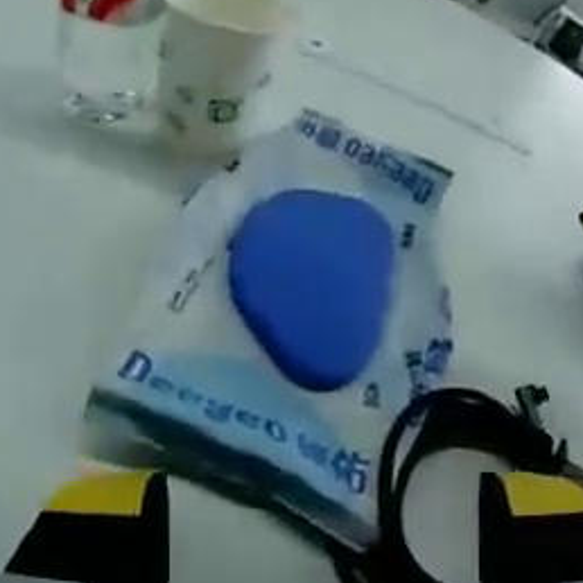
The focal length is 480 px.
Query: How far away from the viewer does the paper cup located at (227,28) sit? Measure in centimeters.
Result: 18.9 cm
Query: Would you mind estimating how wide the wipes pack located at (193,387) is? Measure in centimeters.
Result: 13.2 cm
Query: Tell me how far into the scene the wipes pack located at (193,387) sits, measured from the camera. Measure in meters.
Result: 0.155 m
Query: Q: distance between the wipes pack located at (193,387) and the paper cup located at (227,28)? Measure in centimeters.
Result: 14.8 cm
